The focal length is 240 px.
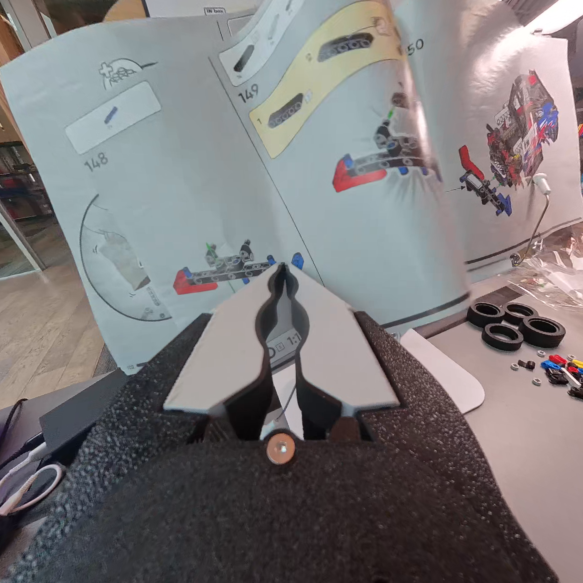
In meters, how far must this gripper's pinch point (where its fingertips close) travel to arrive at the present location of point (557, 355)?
0.375

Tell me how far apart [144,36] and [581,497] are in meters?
0.443

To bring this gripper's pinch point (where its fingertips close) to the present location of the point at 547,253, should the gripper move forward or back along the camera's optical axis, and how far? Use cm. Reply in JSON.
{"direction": "forward", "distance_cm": 28.0}

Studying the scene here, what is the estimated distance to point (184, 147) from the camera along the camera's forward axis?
13.8cm

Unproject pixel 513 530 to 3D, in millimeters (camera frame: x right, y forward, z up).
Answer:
(40, 44, -43)

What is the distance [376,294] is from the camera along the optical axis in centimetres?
14.2

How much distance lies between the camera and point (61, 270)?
9.436 ft

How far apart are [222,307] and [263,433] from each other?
228mm

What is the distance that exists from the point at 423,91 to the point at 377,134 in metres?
0.077

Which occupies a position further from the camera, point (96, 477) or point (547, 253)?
point (547, 253)

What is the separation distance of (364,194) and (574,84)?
0.551m

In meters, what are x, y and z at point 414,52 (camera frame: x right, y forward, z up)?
(0.085, 0.170, 0.165)

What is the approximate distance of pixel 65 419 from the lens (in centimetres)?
28.6

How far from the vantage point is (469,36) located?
0.177 meters

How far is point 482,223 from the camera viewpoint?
185mm

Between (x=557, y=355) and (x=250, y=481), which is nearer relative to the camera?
(x=250, y=481)

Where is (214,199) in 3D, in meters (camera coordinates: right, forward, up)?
(-0.045, 0.142, 0.053)

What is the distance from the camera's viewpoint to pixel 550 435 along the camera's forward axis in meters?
0.237

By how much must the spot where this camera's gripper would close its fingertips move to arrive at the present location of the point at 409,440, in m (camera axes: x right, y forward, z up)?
(0.027, -0.096, -0.049)

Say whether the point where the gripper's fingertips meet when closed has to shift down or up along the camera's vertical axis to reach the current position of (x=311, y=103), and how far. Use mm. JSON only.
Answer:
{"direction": "up", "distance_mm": 92}

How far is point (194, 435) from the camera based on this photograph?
5.8 centimetres

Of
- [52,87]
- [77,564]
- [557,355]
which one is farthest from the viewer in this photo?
[557,355]

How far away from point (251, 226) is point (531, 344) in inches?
16.17

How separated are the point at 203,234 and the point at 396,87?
0.451 feet

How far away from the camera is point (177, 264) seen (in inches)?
5.70

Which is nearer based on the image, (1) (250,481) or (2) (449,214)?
(1) (250,481)

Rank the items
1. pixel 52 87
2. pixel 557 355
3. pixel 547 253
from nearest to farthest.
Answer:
pixel 52 87, pixel 557 355, pixel 547 253
